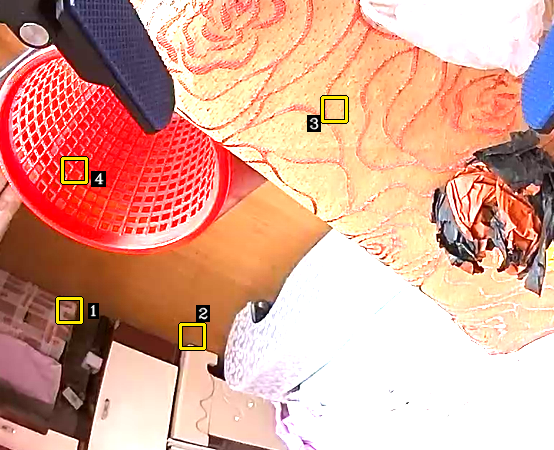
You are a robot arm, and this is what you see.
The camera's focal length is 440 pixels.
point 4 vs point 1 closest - Point 4.
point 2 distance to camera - 1.62 meters.
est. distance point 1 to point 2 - 0.48 meters.
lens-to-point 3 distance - 0.22 meters.
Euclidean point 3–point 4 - 0.29 meters.
